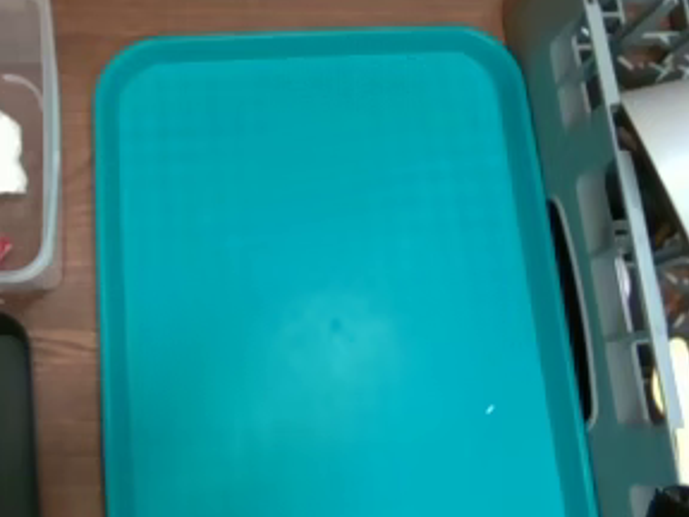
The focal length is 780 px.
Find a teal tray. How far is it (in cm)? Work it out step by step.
Position in the image: (355, 513)
Endpoints: (105, 358), (566, 337)
Span in pixels = √((566 − 105)² + (358 − 337)²) = 461 px
Real span ≈ 30.2 cm
Distance = focal length × real span ÷ span in pixels = 780 × 30.2 ÷ 461 = 51.1 cm
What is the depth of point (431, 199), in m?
0.541
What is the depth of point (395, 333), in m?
0.517
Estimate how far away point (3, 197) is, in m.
0.521
